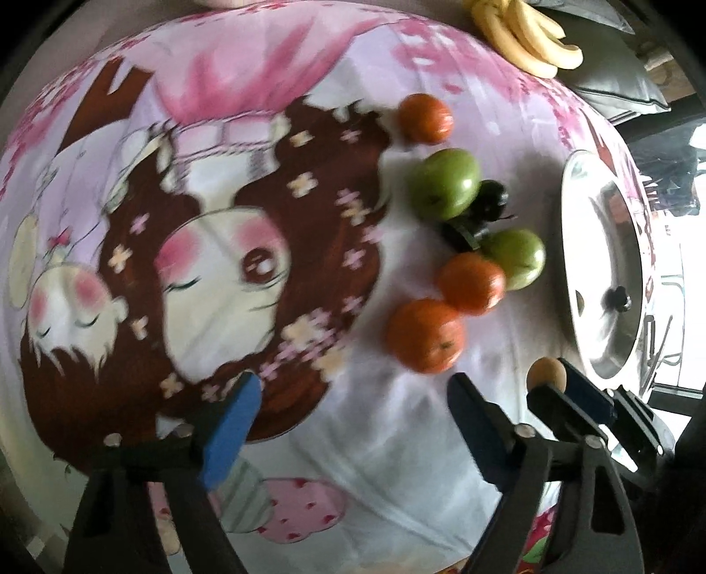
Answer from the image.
From where this photo was taken, how far away is the spot at pixel x=585, y=267?
Roughly 0.216 m

